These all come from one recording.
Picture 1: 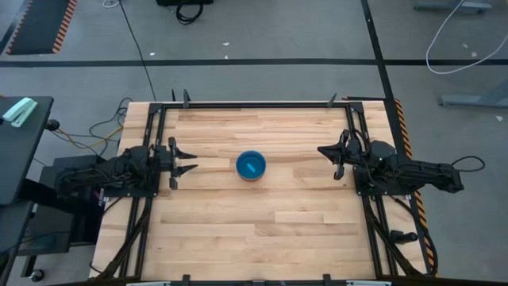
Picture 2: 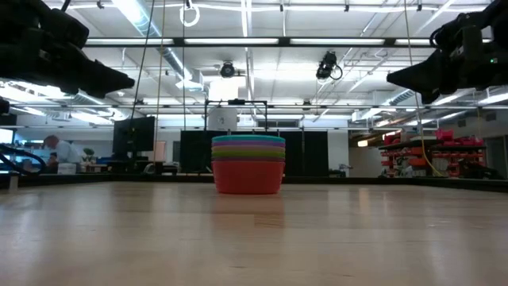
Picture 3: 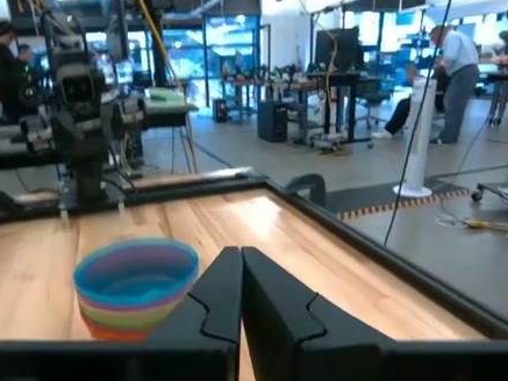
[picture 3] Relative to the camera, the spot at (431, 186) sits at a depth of one hundred thirty-four inches.
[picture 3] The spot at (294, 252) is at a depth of twenty-two inches.
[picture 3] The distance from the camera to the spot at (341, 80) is one hundred seventy-five inches.
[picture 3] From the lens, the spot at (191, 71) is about two hundred five inches away.
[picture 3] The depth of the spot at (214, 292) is three inches.
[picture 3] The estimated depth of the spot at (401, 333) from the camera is fifteen inches.
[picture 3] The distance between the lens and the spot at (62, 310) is sixteen inches.
